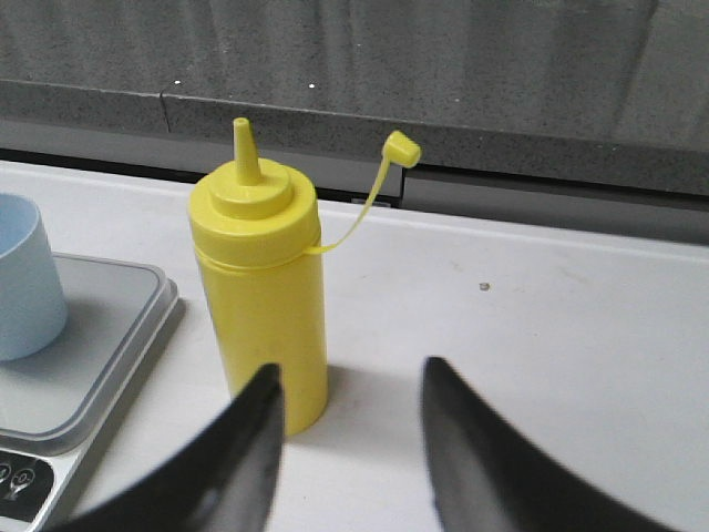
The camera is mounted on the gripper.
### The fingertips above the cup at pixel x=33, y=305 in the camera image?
no

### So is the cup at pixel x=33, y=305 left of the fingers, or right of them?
left

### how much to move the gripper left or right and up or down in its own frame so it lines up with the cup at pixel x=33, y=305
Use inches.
left by 7.4 / down by 2.7

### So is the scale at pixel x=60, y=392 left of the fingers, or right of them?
left

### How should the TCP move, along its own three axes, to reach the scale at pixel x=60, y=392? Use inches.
left by 6.9 / down by 4.7 / forward by 6.9

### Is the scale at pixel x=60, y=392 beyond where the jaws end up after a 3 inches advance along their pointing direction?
yes

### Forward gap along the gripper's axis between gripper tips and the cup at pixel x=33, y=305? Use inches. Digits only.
7.5

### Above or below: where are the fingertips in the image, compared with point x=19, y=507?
above

